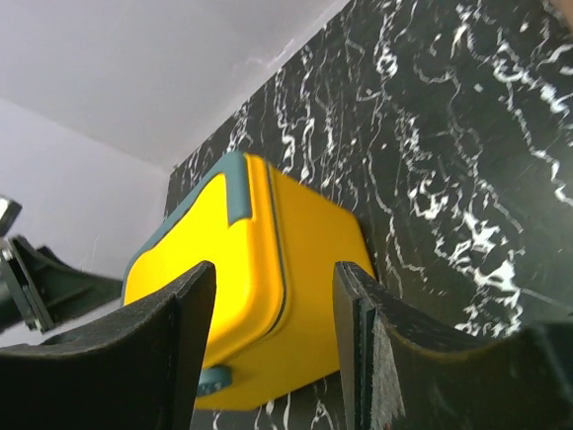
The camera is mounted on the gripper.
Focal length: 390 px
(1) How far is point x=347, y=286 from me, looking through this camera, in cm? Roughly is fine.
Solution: Around 11 centimeters
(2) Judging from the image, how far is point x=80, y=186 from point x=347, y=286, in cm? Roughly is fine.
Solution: Around 78 centimeters
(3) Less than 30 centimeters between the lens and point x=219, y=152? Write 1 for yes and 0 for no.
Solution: 0
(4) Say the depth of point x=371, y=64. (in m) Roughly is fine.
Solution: Around 0.47 meters
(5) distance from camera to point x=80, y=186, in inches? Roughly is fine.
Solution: Around 30 inches
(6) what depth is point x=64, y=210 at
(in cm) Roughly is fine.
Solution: Around 73 centimeters
